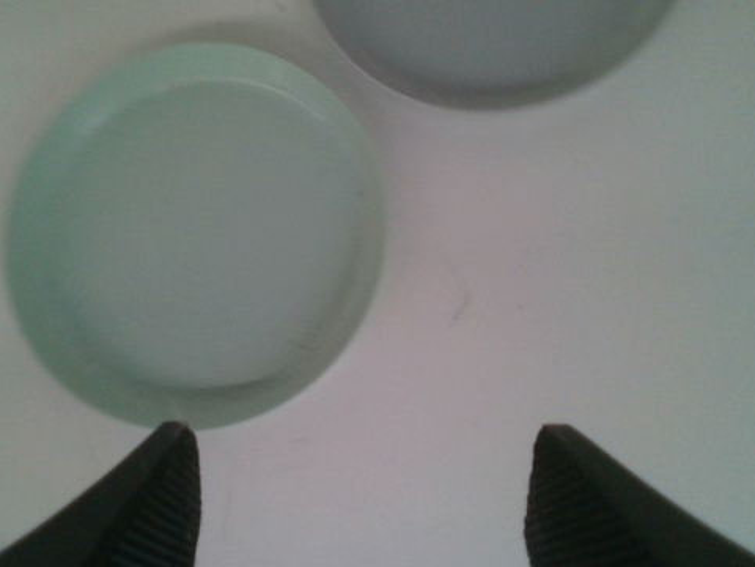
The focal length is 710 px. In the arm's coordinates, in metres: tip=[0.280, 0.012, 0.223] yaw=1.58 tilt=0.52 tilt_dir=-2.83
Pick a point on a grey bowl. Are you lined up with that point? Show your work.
Grey bowl: pixel (491, 38)
Going straight down, the gripper lands at: (419, 413)
Gap right in the image ≈ 0.037 m
Gap up in the image ≈ 0.181 m
Image right, in the arm's axes = (cos(yaw), sin(yaw)) = (cos(1.58), sin(1.58)) = (-0.009, 1.000)
Image up, in the arm's axes = (-sin(yaw), cos(yaw)) = (-1.000, -0.009)
Move = gap right × image right + gap up × image up = 0.037 × (-0.009, 1.000) + 0.181 × (-1.000, -0.009) = (-0.181, 0.035) m
Target = tip + move = (0.280, 0.012) + (-0.181, 0.035) = (0.099, 0.047) m
Length of the move = √((-0.181)² + 0.035²) = 0.184 m
Lined up (within 0.02 m)? 0.184 ≥ 0.02, so no
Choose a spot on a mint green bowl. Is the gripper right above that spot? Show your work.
Mint green bowl: pixel (197, 233)
Going straight down, the gripper lands at: (419, 413)
Gap right in the image ≈ -0.108 m
Gap up in the image ≈ 0.086 m
Image right, in the arm's axes = (cos(yaw), sin(yaw)) = (cos(1.58), sin(1.58)) = (-0.009, 1.000)
Image up, in the arm's axes = (-sin(yaw), cos(yaw)) = (-1.000, -0.009)
Move = gap right × image right + gap up × image up = -0.108 × (-0.009, 1.000) + 0.086 × (-1.000, -0.009) = (-0.085, -0.109) m
Target = tip + move = (0.280, 0.012) + (-0.085, -0.109) = (0.195, -0.097) m
Length of the move = √((-0.085)² + (-0.109)²) = 0.138 m
Lined up (within 0.02 m)? 0.138 ≥ 0.02, so no
